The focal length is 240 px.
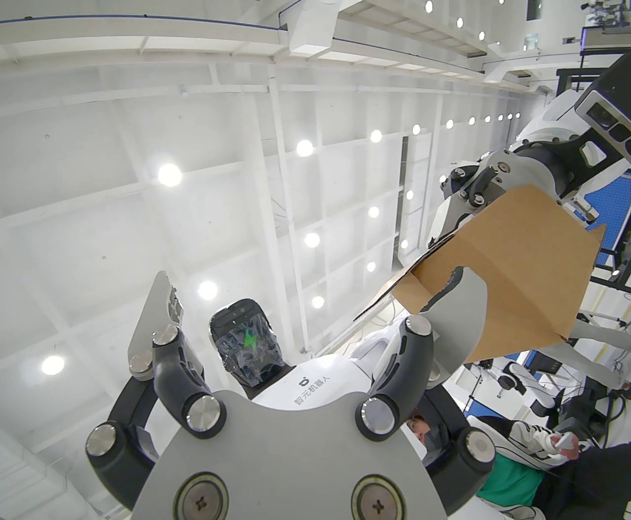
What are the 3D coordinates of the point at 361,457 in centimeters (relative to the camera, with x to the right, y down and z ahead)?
(1.5, 4.5, 5.2)

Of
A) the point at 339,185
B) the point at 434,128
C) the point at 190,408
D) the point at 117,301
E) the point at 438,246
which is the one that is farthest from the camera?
the point at 434,128

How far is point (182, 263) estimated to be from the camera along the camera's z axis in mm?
3403

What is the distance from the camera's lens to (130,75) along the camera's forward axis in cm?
239.4

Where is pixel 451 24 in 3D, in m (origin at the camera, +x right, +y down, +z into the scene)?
(2.721, -4.092, 3.600)

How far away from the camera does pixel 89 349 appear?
319.5cm

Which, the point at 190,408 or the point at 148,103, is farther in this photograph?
the point at 148,103

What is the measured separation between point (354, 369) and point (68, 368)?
13.994 feet

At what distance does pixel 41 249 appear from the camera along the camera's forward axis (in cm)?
261.2

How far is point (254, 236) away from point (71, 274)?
90.41 inches

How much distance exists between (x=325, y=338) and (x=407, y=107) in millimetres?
5073

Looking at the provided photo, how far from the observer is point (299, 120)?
11.281 feet

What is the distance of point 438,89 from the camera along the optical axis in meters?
4.60

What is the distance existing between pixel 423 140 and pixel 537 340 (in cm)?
607.7

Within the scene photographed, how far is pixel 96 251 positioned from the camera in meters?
2.90

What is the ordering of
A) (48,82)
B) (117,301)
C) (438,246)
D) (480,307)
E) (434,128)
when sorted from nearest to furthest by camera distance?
1. (480,307)
2. (438,246)
3. (48,82)
4. (117,301)
5. (434,128)

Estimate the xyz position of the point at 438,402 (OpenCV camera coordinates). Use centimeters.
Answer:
(4.7, 4.8, 7.6)

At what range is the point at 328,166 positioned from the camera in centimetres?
392.6

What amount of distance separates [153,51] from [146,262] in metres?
2.45

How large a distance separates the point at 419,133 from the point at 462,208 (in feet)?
19.24

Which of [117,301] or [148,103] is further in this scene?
[117,301]

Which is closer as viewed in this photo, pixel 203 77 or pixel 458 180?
pixel 458 180

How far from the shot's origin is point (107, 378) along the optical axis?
3405mm
